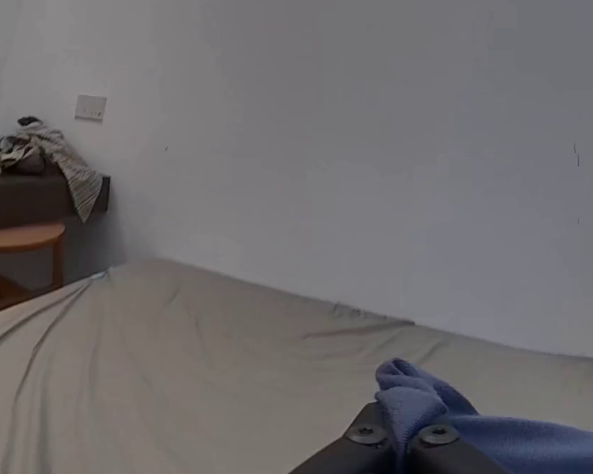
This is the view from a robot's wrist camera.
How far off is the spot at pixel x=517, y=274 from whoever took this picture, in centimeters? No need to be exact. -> 111 cm
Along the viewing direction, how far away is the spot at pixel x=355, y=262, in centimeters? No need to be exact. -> 127 cm
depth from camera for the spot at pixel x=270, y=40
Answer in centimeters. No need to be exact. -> 126 cm
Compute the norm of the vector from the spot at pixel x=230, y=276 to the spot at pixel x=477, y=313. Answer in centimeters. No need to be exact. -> 84 cm
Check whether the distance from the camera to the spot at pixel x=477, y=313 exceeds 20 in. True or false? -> True
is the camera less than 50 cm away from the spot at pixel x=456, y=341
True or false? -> False
